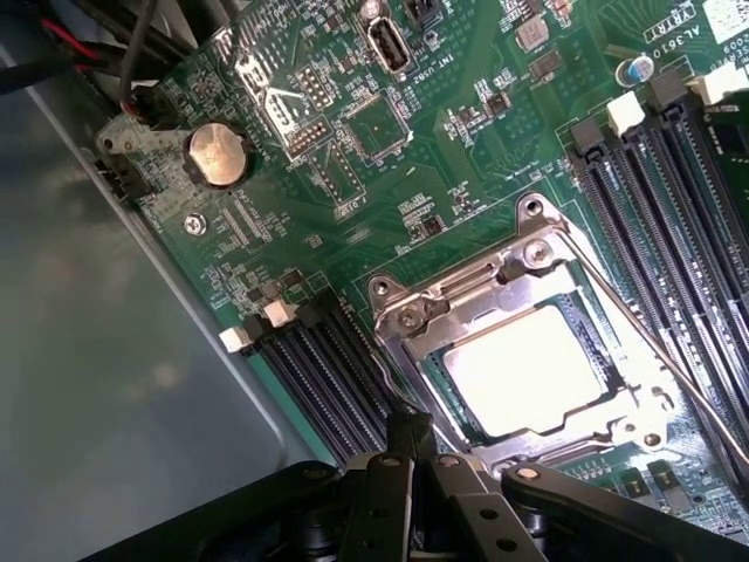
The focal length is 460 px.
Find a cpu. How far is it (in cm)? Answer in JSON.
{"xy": [527, 369], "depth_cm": 15.3}
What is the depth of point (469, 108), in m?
0.137
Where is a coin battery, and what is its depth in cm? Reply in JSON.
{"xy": [219, 156], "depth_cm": 15.0}
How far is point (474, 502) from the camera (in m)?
0.088
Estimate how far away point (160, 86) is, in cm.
15.1
